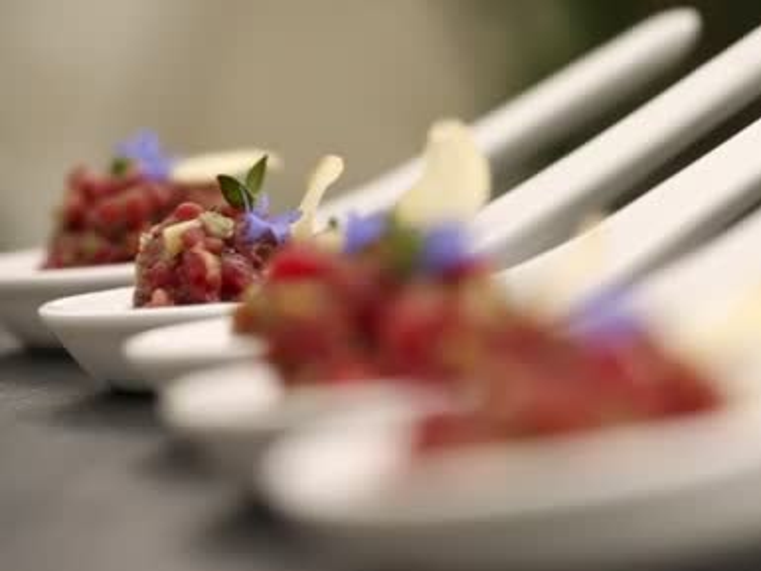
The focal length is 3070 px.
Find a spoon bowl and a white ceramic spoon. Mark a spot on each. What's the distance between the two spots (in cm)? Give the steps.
Spoon bowl: at (113, 330), depth: about 47.7 cm
White ceramic spoon: at (649, 212), depth: about 44.8 cm
Offset in the image plane: about 8.4 cm
Depth offset = 47.7 - 44.8 = 2.9 cm
Distance = sqrt(offset in the image plane^2 + depth offset^2) = sqrt(8.4^2 + 2.9^2) = 8.9 cm
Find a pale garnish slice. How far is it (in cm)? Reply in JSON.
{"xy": [730, 325], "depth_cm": 34.8}
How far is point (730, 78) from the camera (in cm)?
51.3
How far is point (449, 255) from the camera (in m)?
0.384
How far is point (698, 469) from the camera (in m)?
0.323
